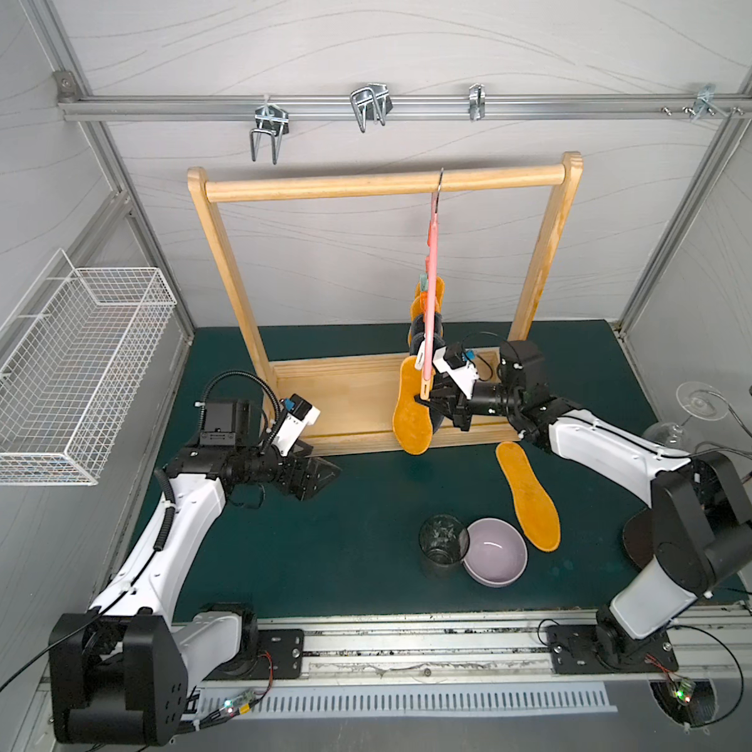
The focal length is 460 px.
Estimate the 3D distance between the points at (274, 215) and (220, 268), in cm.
36.4
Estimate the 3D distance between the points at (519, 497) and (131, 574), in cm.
70.8
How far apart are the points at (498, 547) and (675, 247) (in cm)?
79.1
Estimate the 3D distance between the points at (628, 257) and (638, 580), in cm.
80.4
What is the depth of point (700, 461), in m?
0.50
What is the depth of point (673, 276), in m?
1.09
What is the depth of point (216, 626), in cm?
59.5
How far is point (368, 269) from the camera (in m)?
1.12
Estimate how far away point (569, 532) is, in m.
0.88
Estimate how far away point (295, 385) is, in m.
1.09
